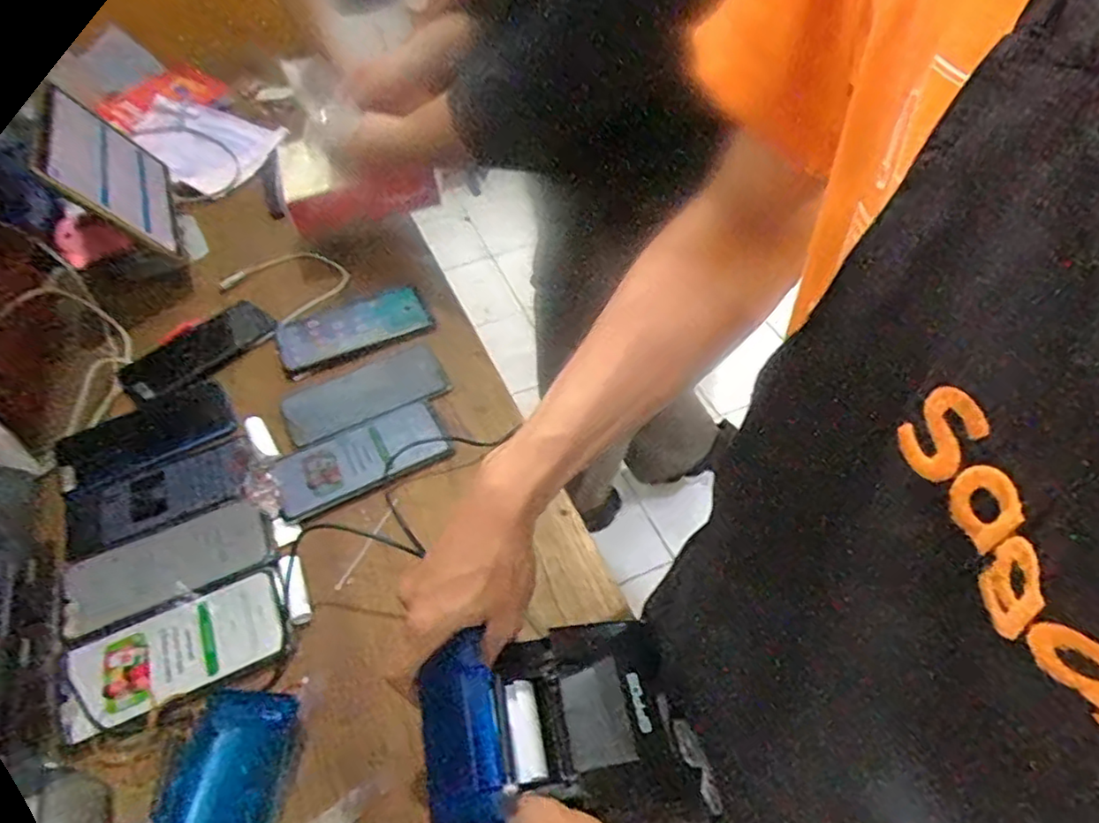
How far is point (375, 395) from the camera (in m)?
0.673
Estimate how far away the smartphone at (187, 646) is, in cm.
50.6
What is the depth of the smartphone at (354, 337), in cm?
74.0
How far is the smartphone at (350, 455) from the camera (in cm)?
61.2
